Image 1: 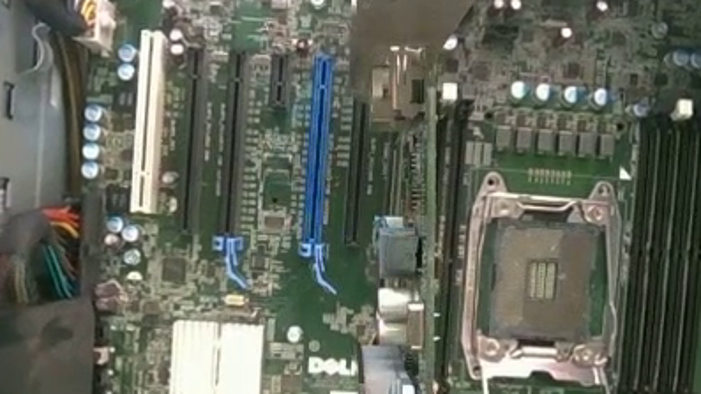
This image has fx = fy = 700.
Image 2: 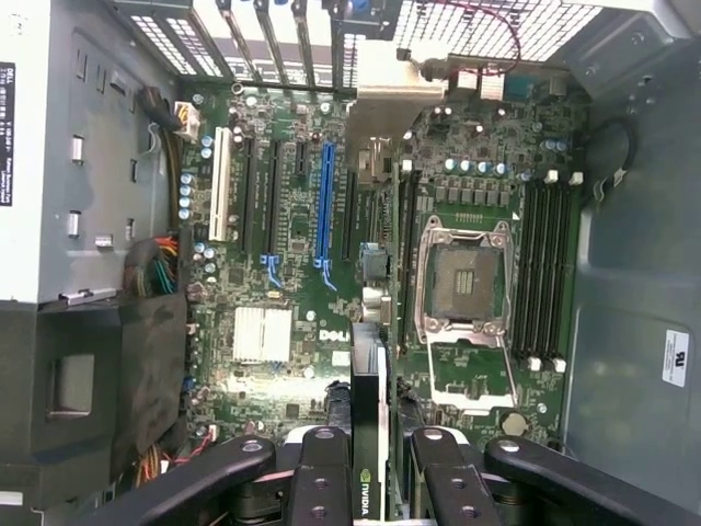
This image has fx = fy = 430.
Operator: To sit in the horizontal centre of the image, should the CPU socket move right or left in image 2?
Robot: Left
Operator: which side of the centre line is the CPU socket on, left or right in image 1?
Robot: Right
